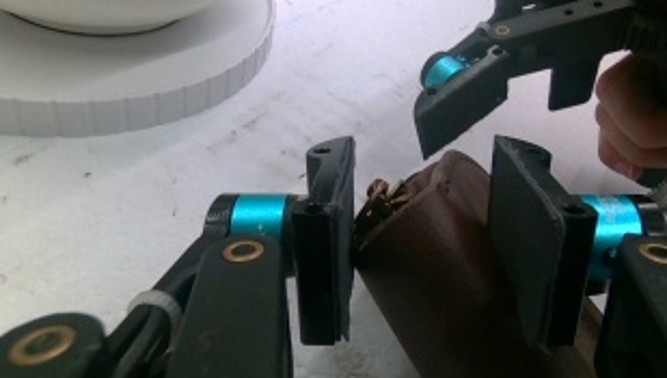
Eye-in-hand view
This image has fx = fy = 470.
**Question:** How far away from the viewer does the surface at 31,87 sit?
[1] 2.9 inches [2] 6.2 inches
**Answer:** 2

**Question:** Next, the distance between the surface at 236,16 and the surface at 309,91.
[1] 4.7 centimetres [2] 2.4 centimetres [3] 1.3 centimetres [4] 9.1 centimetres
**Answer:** 1

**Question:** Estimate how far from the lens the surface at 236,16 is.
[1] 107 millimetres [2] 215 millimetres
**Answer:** 2

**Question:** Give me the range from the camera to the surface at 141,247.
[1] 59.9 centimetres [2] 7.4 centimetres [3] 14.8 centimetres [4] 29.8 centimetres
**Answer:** 3

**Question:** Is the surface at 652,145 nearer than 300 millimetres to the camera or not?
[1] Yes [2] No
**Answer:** 1

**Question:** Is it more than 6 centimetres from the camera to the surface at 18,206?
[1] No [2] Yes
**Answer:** 2

